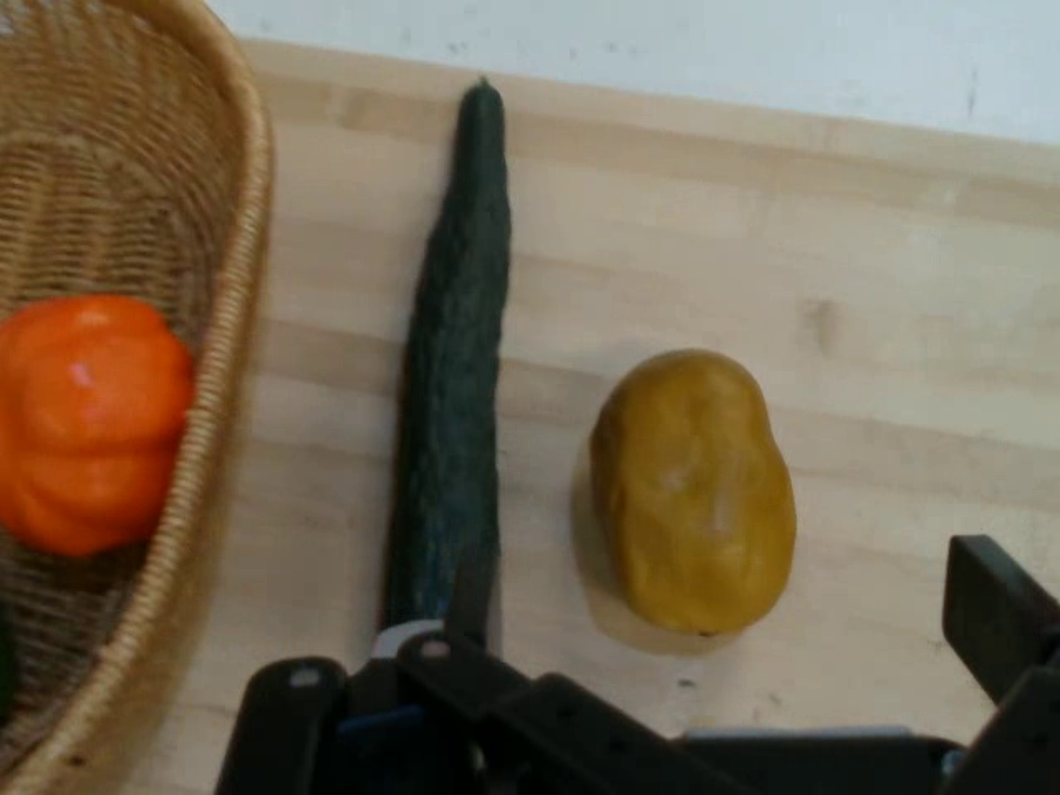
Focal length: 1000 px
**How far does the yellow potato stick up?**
It's 51 mm tall.

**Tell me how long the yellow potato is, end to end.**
I'd guess 88 mm.

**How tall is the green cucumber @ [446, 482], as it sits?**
It's 37 mm tall.

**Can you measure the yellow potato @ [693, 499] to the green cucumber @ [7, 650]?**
About 223 mm apart.

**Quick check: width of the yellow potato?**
Best guess: 58 mm.

